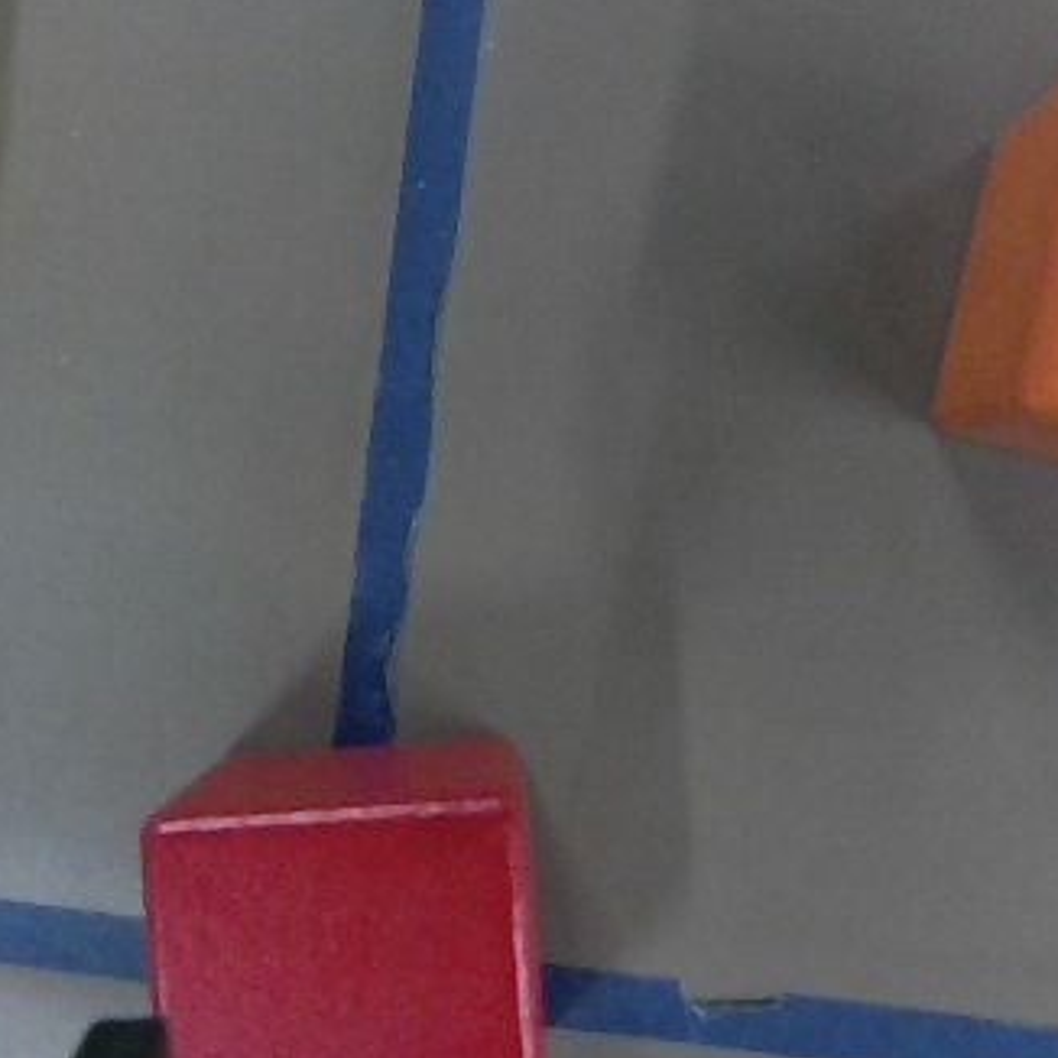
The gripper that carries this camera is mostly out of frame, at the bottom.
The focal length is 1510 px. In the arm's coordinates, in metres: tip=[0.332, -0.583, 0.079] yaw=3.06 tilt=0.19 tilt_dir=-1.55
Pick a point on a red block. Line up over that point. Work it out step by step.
Red block: pixel (342, 890)
Spot straight below the gripper: (598, 902)
Offset right in the image ~ -0.033 m
Offset up in the image ~ 0.011 m
Image right, in the arm's axes = (cos(yaw), sin(yaw)) = (cos(3.06), sin(3.06)) = (-0.997, 0.082)
Image up, in the arm's axes = (-sin(yaw), cos(yaw)) = (-0.082, -0.997)
Move = offset right * image right + offset up * image up = -0.033 * (-0.997, 0.082) + 0.011 * (-0.082, -0.997) = (0.032, -0.014) m
Goal = tip + move = (0.332, -0.583) + (0.032, -0.014) = (0.364, -0.597) m
Distance to move = sqrt(0.032**2 + (-0.014)**2) = 0.035 m
Lined up before the move (within 0.02 m)? 0.035 >= 0.02, so no
